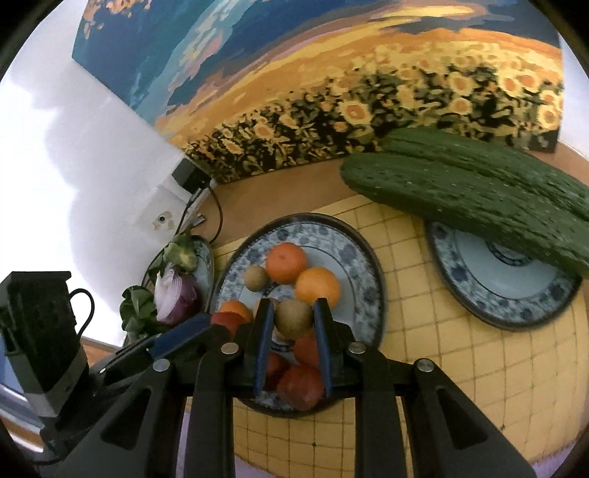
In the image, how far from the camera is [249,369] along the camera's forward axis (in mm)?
71

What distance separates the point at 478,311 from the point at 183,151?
1.361ft

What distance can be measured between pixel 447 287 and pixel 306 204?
168 millimetres

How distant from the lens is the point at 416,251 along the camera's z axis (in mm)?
154

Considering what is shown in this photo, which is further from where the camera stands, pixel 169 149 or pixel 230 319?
pixel 169 149

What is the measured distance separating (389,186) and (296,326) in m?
0.10

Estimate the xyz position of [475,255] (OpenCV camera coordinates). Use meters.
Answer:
(0.126, 0.006, 0.121)

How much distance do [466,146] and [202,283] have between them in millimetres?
309

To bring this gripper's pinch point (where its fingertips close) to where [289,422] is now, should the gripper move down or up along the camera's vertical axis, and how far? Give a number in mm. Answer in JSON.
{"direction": "down", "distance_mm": 110}

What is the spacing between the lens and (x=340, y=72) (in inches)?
5.73

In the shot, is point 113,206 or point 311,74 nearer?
point 311,74

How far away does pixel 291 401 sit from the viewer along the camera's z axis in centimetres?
12.1

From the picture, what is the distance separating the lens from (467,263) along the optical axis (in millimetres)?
123

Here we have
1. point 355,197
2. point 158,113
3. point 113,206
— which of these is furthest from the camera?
point 113,206

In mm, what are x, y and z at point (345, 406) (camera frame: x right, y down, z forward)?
(37, 117, 132)

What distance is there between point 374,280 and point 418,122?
0.493 feet

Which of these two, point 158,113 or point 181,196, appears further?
point 181,196

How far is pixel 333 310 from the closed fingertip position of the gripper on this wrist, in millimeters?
49

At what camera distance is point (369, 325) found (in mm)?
139

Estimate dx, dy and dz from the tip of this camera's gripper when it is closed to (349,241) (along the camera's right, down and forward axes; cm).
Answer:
(4.2, -4.0, 4.5)

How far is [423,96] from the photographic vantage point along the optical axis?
0.14 metres

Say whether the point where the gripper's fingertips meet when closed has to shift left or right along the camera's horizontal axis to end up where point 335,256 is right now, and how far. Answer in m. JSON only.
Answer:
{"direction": "right", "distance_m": 0.032}

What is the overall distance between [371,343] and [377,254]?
0.07 m

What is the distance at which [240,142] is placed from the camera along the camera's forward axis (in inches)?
10.58

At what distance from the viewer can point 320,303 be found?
0.372 ft

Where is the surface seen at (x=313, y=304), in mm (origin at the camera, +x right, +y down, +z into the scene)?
(12, 39, 150)

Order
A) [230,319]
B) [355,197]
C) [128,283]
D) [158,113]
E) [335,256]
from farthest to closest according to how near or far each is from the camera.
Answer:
[128,283], [158,113], [355,197], [335,256], [230,319]
